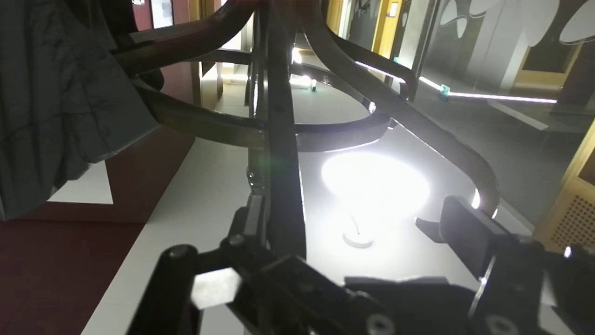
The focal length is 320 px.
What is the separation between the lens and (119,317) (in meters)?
1.429

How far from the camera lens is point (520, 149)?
2577 millimetres

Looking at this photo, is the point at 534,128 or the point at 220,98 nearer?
the point at 534,128

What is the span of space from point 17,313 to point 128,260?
0.478 metres

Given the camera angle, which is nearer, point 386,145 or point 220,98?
point 386,145

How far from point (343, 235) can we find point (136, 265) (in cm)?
121.1

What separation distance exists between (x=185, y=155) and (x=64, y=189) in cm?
103.1

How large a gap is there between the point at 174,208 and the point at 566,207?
2.543 meters

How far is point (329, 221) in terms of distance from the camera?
2177 mm

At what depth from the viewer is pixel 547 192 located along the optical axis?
231.6 centimetres

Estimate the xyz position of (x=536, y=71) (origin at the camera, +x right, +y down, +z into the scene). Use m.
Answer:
(1.859, -0.727, 2.430)

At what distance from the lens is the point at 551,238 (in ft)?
6.976

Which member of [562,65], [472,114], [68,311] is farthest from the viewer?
[472,114]

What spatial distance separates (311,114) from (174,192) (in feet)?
8.086

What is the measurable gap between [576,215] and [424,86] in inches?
99.55

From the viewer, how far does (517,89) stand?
2621mm

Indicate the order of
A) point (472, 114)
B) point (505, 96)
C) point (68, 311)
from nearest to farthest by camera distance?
point (68, 311) → point (505, 96) → point (472, 114)

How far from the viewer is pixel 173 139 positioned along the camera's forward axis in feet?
8.068

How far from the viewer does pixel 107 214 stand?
1.936 m

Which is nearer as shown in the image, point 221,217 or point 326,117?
point 221,217

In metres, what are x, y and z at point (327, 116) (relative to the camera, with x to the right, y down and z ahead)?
(0.460, -0.678, 4.271)

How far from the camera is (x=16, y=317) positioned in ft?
4.533

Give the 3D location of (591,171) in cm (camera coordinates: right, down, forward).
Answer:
(177.9, 2.6, 189.9)
